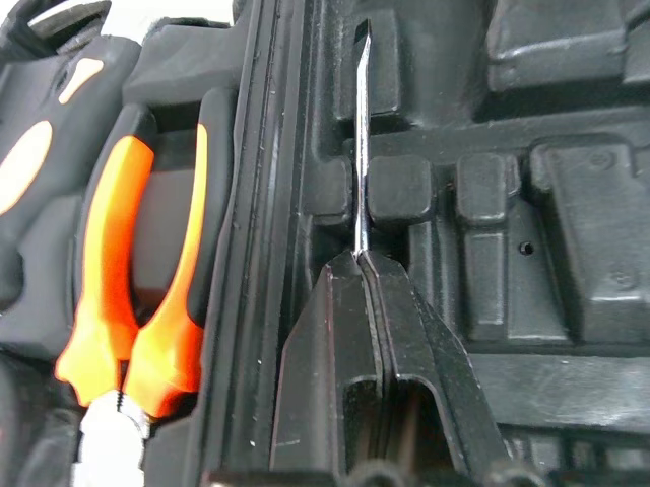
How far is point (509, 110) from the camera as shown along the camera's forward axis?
119mm

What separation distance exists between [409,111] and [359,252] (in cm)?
5.0

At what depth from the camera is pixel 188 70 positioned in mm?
143

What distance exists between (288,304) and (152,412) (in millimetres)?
46

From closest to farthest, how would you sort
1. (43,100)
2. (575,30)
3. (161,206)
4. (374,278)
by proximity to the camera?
(374,278) < (575,30) < (161,206) < (43,100)

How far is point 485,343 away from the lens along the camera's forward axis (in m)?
0.095

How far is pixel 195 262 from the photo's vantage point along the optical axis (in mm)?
114

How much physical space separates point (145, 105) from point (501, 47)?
0.121 m

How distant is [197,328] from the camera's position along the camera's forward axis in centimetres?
10.8

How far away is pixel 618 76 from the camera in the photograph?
0.355ft

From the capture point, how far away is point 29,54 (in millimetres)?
180

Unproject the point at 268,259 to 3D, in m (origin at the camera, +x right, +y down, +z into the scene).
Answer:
(-0.015, 0.004, 0.106)

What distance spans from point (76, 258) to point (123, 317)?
0.086ft

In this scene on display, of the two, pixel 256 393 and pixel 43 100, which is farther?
pixel 43 100

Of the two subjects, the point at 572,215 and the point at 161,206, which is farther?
the point at 161,206

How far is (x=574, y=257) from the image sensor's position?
91 mm

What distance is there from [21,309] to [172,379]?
0.066 metres

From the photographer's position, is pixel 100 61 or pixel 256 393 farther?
pixel 100 61

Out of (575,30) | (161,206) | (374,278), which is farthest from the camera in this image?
(161,206)

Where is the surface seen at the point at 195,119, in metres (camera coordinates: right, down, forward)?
(-0.047, -0.046, 0.145)

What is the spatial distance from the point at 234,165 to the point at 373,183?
4.3 centimetres

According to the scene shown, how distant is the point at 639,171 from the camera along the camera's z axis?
108 millimetres

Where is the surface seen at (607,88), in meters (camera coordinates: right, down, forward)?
(0.079, -0.044, 0.111)
